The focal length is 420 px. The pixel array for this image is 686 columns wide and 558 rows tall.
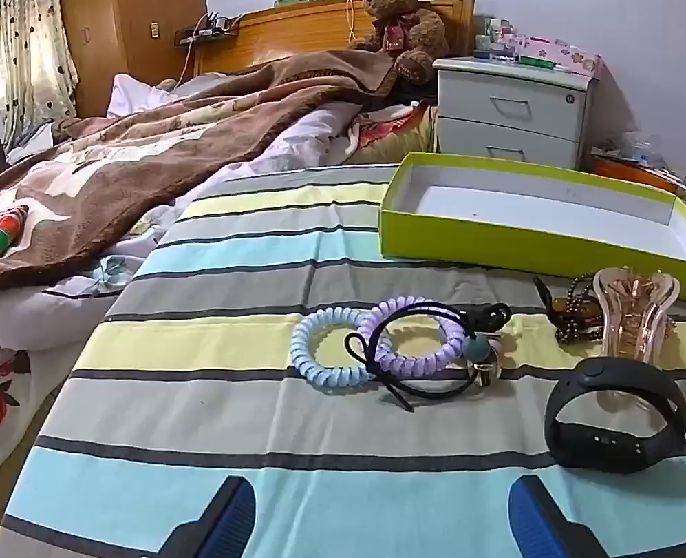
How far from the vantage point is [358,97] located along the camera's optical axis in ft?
3.365

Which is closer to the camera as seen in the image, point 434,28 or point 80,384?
point 80,384

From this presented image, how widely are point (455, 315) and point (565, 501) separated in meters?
0.106

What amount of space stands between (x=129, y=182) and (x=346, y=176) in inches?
17.38

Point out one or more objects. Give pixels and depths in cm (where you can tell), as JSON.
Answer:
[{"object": "blue spiral hair tie", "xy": [321, 355]}, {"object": "black wristband", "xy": [617, 420], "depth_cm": 16.4}, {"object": "empty lime-green box", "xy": [552, 220], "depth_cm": 33.6}, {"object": "brown bead bracelet", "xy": [572, 310]}, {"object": "purple spiral hair tie", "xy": [417, 337]}, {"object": "brown blanket", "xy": [43, 207], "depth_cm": 73.3}]

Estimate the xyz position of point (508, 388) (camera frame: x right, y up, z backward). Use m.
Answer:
(0.080, -0.051, -0.189)

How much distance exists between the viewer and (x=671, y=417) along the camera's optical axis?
0.119 meters

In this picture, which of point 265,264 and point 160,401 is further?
point 265,264

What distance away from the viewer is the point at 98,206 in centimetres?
60.3

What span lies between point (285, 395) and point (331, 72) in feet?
3.715

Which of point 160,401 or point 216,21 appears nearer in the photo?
point 160,401

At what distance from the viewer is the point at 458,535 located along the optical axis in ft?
0.427

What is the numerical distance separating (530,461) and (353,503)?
7.7 centimetres

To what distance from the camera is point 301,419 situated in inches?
7.26

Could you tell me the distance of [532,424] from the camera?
169 mm

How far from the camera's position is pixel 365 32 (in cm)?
147.7

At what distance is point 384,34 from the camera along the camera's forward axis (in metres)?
1.195

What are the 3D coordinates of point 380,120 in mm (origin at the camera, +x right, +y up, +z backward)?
(91, 426, -1070)
